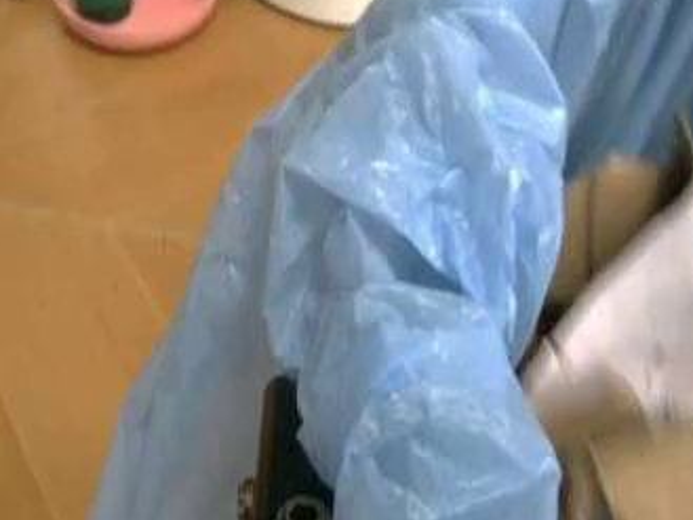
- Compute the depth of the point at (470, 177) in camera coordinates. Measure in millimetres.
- 108 mm.
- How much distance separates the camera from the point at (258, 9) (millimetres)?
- 901 mm.
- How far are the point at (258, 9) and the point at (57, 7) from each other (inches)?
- 9.8 in.
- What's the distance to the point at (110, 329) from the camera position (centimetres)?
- 60.0 cm.
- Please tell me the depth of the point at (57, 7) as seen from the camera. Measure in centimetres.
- 86.3 cm.
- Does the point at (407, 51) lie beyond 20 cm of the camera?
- No.
